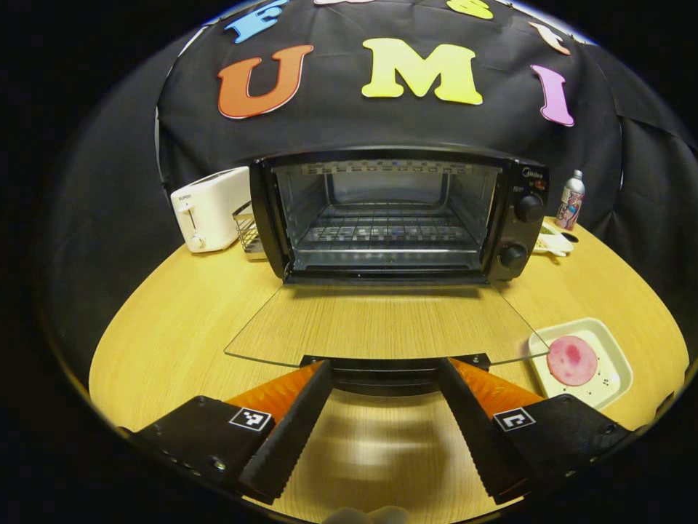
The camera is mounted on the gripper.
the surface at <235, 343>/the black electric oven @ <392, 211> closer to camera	The surface at <235, 343>.
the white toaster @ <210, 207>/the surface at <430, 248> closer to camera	The surface at <430, 248>.
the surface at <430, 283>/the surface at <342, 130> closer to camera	The surface at <430, 283>.
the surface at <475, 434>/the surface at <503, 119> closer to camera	The surface at <475, 434>.
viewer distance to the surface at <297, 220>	11.4 inches.
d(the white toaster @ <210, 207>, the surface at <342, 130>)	14.7 inches.
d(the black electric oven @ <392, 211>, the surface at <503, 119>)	18.6 inches.
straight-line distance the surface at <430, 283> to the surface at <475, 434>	8.3 inches.
